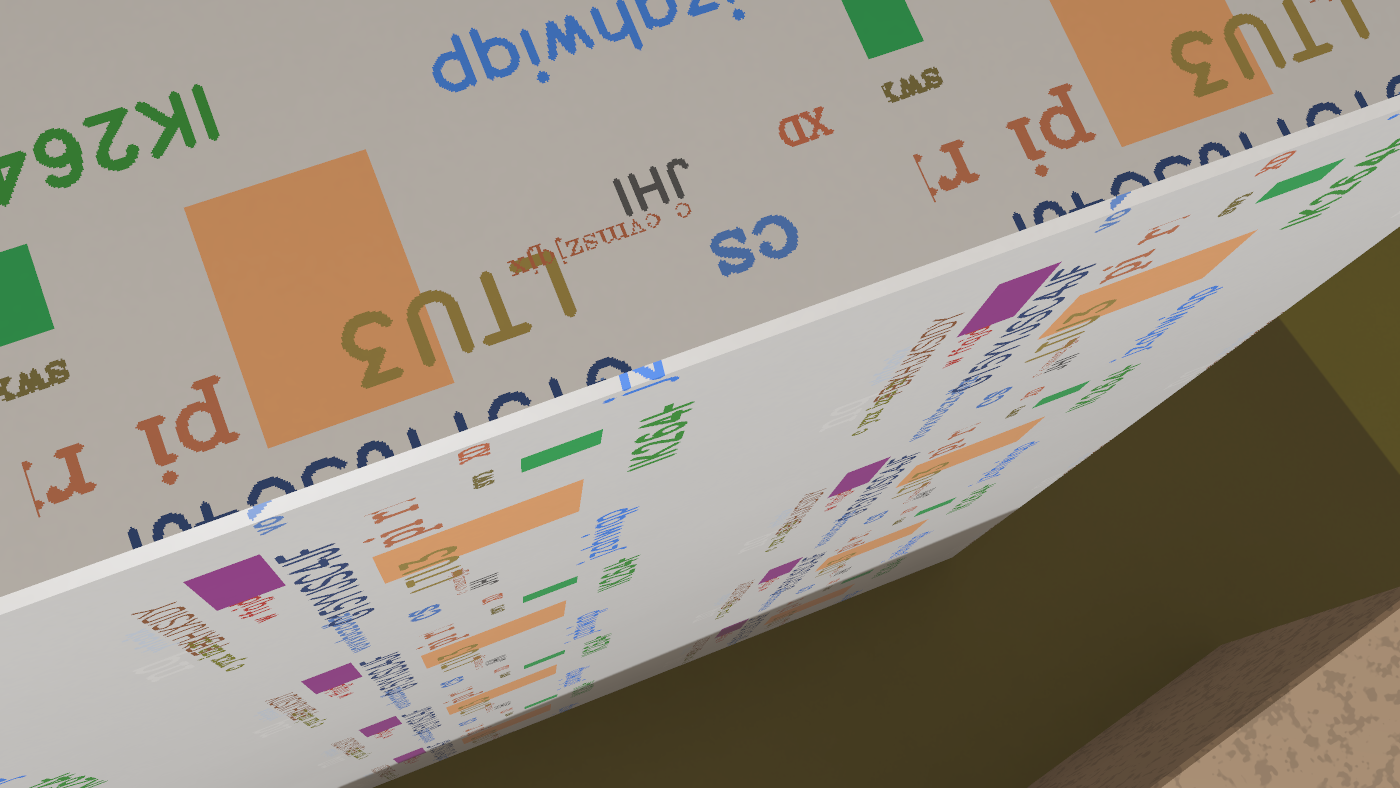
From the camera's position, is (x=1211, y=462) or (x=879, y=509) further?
(x=1211, y=462)

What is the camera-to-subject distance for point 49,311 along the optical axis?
0.102m

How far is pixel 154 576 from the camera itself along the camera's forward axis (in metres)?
0.103

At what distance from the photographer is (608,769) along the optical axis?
12.58 inches

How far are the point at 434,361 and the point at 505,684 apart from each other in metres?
0.140

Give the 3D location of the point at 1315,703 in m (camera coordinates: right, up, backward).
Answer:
(0.091, -0.046, -0.250)

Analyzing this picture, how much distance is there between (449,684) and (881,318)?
4.51 inches

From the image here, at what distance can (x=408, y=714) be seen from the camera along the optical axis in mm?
225

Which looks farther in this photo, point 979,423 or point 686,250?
point 979,423

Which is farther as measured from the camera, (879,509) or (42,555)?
(879,509)

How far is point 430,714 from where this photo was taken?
236 millimetres

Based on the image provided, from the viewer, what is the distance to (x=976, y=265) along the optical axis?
111mm

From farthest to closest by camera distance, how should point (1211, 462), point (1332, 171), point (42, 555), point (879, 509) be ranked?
point (1211, 462), point (879, 509), point (1332, 171), point (42, 555)

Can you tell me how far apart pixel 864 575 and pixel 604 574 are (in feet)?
0.422

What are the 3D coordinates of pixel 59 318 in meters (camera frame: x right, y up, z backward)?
(-0.039, 0.005, -0.102)

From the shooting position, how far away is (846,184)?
0.110 metres

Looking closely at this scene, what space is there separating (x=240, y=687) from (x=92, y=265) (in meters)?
0.061

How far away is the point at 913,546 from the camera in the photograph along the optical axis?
0.282m

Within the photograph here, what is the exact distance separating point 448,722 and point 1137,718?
0.136m

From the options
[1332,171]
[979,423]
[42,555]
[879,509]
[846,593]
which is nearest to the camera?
[42,555]

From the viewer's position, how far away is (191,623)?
12.0 centimetres

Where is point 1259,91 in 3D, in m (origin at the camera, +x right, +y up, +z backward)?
(0.038, 0.021, -0.115)
